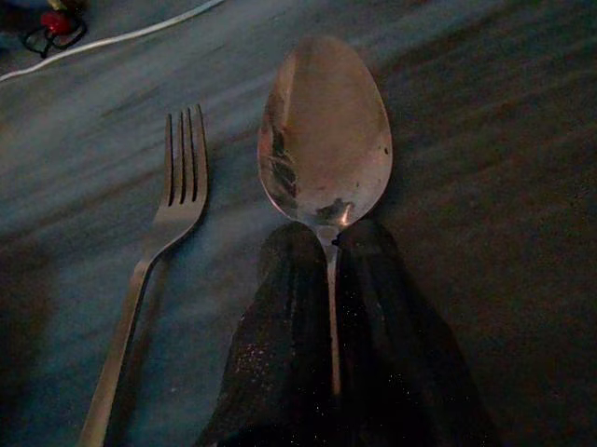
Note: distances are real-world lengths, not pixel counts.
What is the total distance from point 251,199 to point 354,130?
39 millimetres

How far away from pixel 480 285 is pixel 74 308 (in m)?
0.13

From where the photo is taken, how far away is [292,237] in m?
0.09

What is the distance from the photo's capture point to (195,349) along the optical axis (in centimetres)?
10.1

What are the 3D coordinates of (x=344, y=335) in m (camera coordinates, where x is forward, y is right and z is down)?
(0.081, 0.010, 0.025)

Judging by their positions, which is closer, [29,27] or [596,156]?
[596,156]

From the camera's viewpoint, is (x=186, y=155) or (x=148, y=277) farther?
(x=186, y=155)

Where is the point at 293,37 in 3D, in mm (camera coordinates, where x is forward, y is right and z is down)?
(174, -2, -83)

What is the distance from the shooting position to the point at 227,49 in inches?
7.72

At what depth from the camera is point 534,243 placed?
8.3cm

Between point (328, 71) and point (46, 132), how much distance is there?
203 mm

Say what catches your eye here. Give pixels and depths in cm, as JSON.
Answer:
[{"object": "fork", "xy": [159, 252], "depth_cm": 12.4}]

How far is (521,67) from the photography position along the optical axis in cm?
11.1

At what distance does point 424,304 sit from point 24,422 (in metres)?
0.12

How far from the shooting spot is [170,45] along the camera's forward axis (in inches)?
9.15

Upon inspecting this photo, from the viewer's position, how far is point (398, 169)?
111 mm

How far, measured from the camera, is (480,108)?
0.359ft

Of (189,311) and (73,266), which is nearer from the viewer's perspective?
(189,311)
